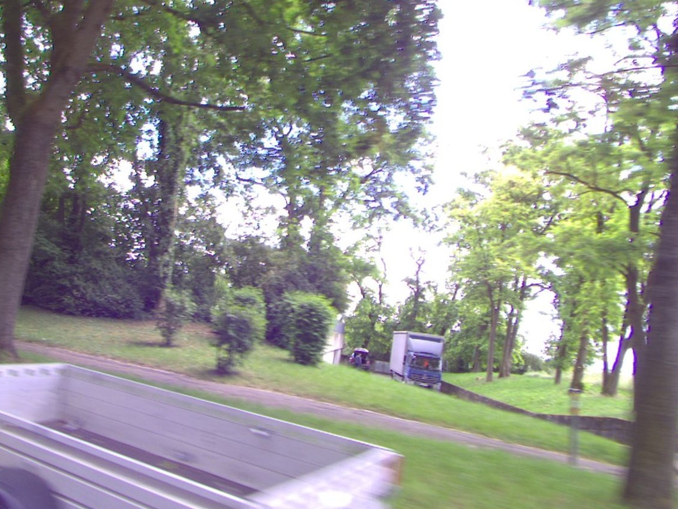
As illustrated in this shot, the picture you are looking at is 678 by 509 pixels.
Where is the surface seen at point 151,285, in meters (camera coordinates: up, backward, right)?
(-1.05, -20.39, -6.62)

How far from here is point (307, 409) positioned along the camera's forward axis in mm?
9563

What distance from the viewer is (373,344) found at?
60211mm

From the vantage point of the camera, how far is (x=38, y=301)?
19.9 meters

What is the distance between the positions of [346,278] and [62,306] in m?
11.8

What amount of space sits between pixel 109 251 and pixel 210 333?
22.4 ft

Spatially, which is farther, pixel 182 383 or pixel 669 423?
pixel 182 383

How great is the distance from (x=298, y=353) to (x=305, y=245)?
7819 millimetres

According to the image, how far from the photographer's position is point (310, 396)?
36.6 ft

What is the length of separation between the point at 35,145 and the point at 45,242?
41.0 feet

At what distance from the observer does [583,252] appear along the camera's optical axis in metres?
20.3

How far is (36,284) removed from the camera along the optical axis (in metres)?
20.3

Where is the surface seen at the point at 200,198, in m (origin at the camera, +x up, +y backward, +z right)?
(2.25, -24.72, -5.84)

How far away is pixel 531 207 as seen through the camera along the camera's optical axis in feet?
136

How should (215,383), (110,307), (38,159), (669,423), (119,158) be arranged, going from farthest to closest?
(110,307) > (119,158) > (215,383) > (38,159) > (669,423)

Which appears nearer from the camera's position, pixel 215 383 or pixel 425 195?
pixel 215 383

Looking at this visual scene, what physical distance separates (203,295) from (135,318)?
2960 mm

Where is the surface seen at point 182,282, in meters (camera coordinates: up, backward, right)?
(-0.97, -21.32, -5.75)

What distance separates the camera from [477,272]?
139ft

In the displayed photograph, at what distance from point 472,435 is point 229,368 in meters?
5.64

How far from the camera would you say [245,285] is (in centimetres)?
2297

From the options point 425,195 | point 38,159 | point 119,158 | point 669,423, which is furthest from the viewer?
point 425,195

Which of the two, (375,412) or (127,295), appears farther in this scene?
(127,295)
